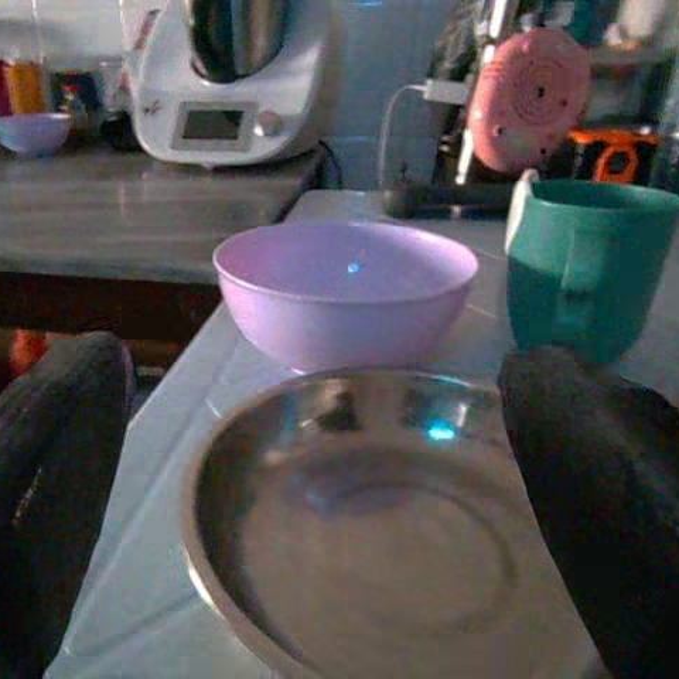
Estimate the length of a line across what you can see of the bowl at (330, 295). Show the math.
True size ≈ 12.2 cm
Edge pixels: (223, 299), (466, 292)
Apparent size = √((466 − 223)² + (299 − 292)²) = 243 px
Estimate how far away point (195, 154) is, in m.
0.840
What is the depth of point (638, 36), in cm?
73.7
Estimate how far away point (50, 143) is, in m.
1.026
